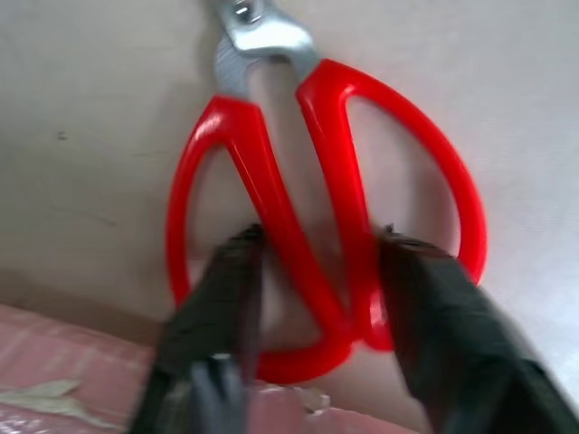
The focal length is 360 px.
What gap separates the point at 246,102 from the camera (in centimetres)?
9.0

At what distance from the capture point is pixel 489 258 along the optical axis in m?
0.096

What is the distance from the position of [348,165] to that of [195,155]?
39 mm

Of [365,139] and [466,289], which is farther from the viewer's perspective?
[365,139]

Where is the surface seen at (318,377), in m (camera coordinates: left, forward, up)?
(-0.010, 0.104, -0.047)

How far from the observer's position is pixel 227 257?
0.079m

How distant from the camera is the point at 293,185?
0.096 m

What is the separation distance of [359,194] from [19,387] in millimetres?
89

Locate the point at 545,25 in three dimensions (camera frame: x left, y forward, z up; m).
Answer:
(-0.066, 0.090, 0.049)

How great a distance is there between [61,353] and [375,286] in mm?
80

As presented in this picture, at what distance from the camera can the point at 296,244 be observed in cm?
9.5

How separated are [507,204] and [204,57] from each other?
88mm

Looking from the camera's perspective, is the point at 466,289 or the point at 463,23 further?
the point at 463,23

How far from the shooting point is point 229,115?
0.089 meters

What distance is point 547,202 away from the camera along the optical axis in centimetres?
9.6

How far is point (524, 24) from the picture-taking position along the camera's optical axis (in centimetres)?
8.9

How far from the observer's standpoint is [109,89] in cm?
9.2

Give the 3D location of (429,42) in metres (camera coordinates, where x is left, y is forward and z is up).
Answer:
(-0.036, 0.088, 0.044)

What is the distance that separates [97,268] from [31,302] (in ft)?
0.068

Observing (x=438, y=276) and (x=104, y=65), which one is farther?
(x=104, y=65)

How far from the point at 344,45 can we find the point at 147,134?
55 millimetres
